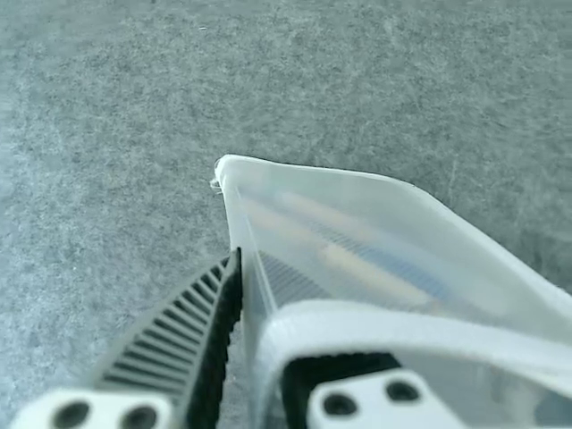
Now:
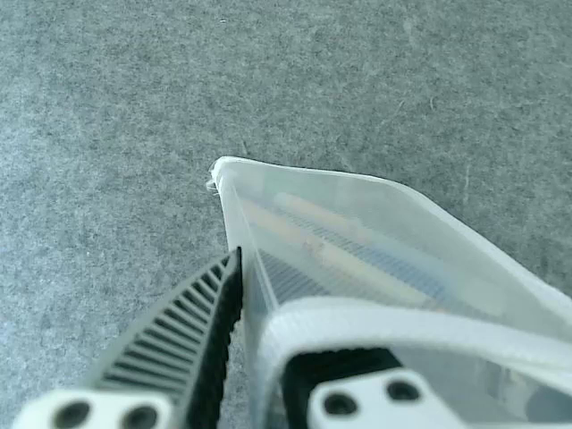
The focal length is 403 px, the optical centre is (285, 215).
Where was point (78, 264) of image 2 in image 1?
[65, 279]
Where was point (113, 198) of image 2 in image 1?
[97, 211]
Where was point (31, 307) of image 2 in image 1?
[18, 326]
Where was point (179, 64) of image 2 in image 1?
[159, 74]
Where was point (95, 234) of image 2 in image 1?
[81, 248]
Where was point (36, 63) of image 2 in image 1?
[14, 78]
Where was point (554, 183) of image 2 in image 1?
[543, 176]
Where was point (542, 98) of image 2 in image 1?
[526, 93]
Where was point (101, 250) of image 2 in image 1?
[88, 265]
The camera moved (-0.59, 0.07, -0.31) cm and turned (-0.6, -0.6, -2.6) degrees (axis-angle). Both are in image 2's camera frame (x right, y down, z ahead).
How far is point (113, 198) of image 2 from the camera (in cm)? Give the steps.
Same point in image 1: (97, 211)
Lens distortion: small
Without the rotation = (97, 211) rotated by (0.6, 0.6, 2.6) degrees = (103, 198)
Parallax in x = 103 - 113 = -10 px
Pixels from centre = 103 - 285 = -182 px
Depth = (focal length × move right - pixels from centre × move ahead) / parallax = (403 × (-0.59) - (-182) × (-0.31)) / (-10) = (-237.77 - 56.42) / (-10) = -294.19 / (-10) = 29.4 cm
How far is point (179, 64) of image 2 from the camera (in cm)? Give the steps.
Same point in image 1: (159, 74)
Lens distortion: small
Without the rotation = (159, 74) rotated by (0.6, 0.6, 2.6) degrees = (170, 64)
Parallax in x = 170 - 179 = -9 px, too small to triangulate
Depth by eye ≈ 33.3 cm
